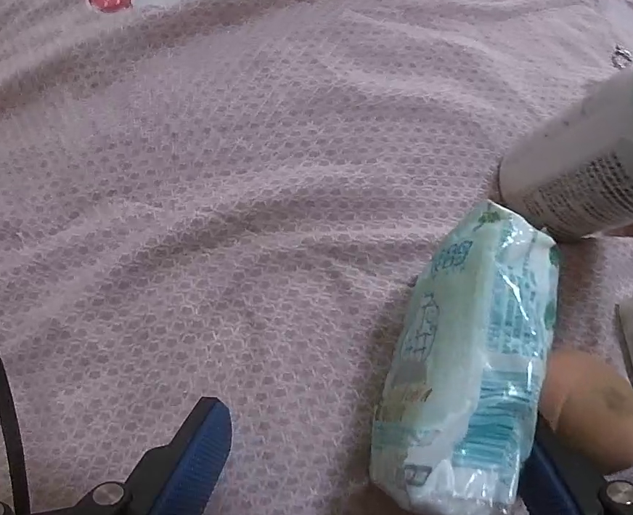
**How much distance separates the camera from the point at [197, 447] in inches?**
3.8 inches

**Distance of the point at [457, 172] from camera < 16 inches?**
Yes

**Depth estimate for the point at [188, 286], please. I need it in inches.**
5.5 inches

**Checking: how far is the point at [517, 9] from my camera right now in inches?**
8.2 inches

